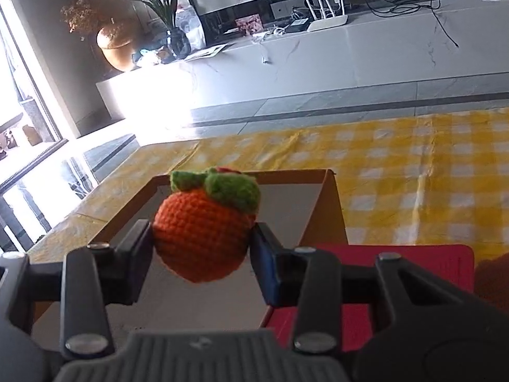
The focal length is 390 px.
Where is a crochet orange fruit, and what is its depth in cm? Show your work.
Position in the image: (204, 225)
Opposite edges: (187, 280), (219, 168)
Span in pixels = √((219 − 187)² + (280 − 168)²) = 116 px
True span ≈ 4.1 cm
Depth = focal length × true span ÷ span in pixels = 390 × 4.1 ÷ 116 = 13.8 cm
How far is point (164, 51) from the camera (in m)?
2.172
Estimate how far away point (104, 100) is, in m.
2.545
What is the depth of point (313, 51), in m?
1.673
